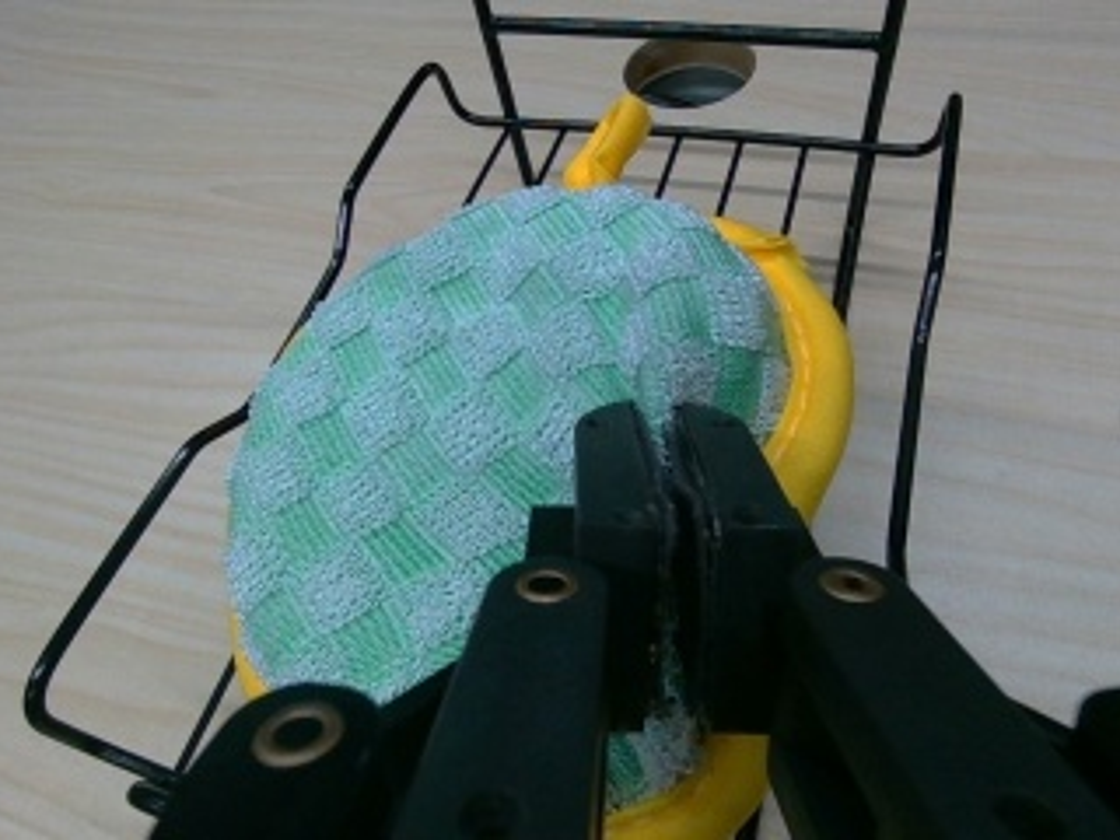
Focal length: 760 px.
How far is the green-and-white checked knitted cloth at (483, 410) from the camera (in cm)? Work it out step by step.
Actual size ≈ 9.6 cm
Opposite edges: (231, 593), (722, 238)
Size in the image = √((722 − 231)² + (593 − 238)²) = 606 px
Distance from the camera = focal length × actual size / size in the image = 760 × 9.6 / 606 = 12.0 cm
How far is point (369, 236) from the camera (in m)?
0.267
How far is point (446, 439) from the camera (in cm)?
11.6
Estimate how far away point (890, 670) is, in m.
0.060
